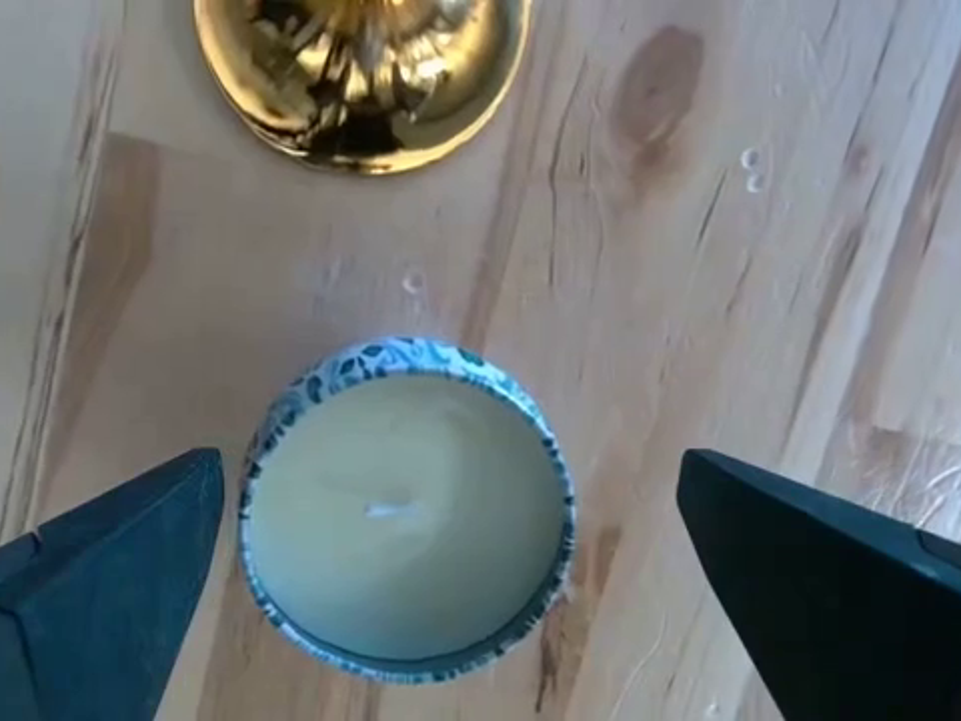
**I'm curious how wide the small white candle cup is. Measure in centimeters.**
That'd be about 5.9 centimeters.

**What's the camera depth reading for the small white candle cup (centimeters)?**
Somewhere near 12.1 centimeters.

